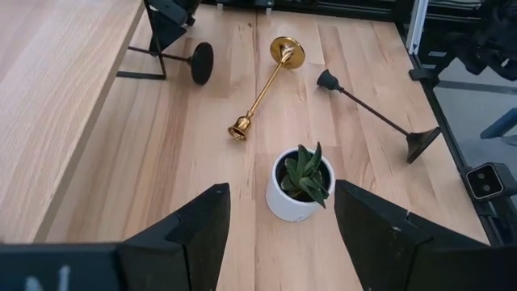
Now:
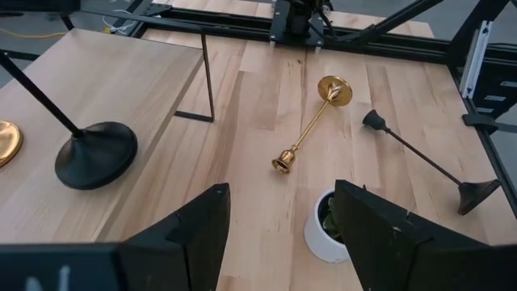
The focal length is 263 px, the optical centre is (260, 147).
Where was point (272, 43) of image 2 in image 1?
[220, 5]
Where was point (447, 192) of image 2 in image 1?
[396, 144]
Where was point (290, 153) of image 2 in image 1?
[246, 120]
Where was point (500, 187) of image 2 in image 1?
[441, 133]
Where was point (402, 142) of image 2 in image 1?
[356, 100]
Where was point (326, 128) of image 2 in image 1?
[282, 92]
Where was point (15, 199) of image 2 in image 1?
out of view
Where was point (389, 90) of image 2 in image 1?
[341, 50]
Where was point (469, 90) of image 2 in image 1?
[415, 46]
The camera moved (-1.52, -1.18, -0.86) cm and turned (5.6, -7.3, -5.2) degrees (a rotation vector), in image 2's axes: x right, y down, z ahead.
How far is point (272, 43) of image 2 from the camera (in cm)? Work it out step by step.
In image 1: (220, 5)
Lens distortion: small
Corrected for the turn = (220, 5) rotated by (-5.6, 7.3, 5.2) degrees = (266, 36)
Parallax in y = 36 − 43 = -7 px, too small to triangulate
Depth ≈ 60.7 cm
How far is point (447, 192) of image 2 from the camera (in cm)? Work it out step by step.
In image 1: (396, 144)
Lens distortion: small
Corrected for the turn = (396, 144) rotated by (-5.6, 7.3, 5.2) degrees = (441, 186)
Parallax in x = 441 − 447 = -6 px, too small to triangulate
Depth ≈ 41.3 cm
